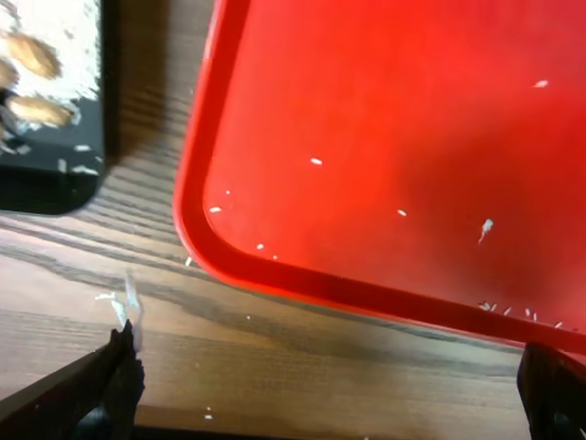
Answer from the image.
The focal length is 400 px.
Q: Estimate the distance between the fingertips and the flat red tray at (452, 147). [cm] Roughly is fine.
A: about 18 cm
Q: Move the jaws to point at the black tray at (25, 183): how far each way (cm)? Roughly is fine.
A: left by 16 cm, up by 0 cm
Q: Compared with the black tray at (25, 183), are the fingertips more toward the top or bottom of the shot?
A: bottom
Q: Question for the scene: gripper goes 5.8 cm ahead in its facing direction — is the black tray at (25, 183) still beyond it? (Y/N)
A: Y
